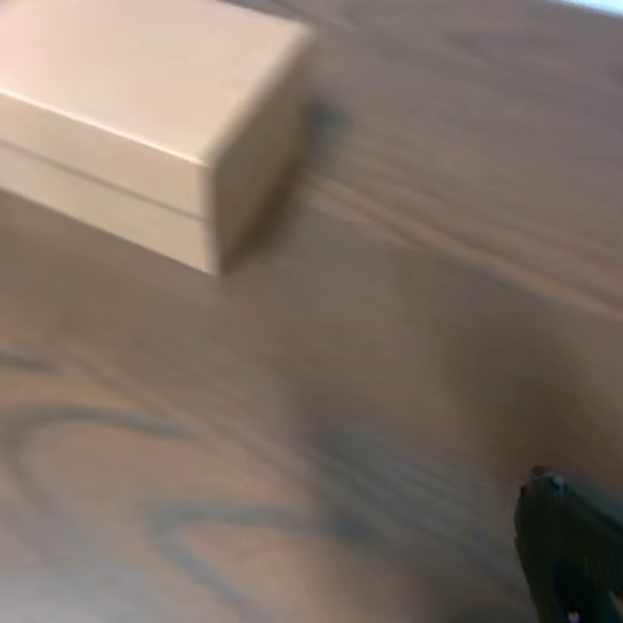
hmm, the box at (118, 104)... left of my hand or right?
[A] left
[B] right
A
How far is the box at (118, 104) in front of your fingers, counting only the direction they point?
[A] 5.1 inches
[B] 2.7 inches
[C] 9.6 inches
C
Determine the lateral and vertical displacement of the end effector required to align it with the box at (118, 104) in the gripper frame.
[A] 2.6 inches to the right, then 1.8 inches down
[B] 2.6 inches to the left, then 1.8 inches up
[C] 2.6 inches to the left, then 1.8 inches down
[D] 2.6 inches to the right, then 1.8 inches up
B
